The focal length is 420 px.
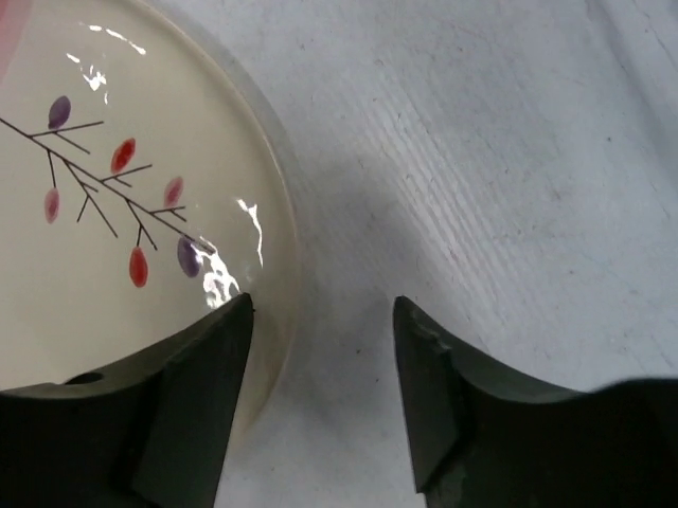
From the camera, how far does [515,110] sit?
0.15m

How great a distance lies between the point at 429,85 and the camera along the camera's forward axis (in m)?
0.15

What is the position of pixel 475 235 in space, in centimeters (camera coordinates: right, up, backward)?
(5.1, 0.9, -15.5)

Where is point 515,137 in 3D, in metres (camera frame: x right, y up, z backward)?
(0.063, 0.044, -0.149)

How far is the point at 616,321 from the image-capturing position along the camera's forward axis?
158mm

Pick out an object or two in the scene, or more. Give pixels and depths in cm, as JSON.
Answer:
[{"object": "plate", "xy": [107, 212], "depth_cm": 16.0}]

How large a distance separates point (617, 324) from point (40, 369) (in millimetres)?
230

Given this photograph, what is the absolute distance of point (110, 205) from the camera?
159 millimetres

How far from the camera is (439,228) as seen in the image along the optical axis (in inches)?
6.10

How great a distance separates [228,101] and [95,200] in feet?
0.21

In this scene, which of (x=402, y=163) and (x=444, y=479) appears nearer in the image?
(x=444, y=479)

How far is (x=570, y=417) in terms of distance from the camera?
1.69 inches

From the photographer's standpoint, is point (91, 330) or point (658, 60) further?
point (91, 330)

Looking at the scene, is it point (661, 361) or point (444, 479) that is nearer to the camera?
point (444, 479)

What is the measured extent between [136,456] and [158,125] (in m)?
0.12

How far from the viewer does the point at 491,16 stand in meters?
0.14

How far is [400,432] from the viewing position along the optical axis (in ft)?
0.55

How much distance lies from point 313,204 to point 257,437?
9.9cm
